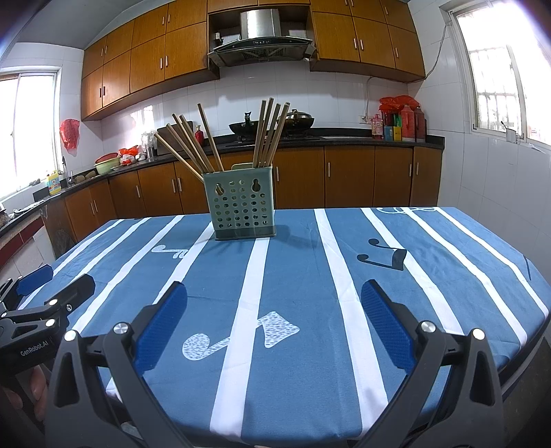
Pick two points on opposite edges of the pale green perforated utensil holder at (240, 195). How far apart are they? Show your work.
True size ≈ 12.7 cm
Opposite edges: (208, 203), (273, 198)
Size in the image = √((273 - 208)² + (203 - 198)²) = 65 px
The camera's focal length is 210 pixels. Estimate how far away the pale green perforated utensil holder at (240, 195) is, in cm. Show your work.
Distance = focal length × true size / size in the image = 210 × 12.7 / 65 = 41.0 cm
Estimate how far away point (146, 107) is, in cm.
173.1
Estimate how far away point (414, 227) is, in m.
0.418
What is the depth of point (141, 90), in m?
1.356
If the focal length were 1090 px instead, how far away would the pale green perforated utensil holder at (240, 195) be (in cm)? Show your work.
Distance = focal length × true size / size in the image = 1090 × 12.7 / 65 = 213.0 cm
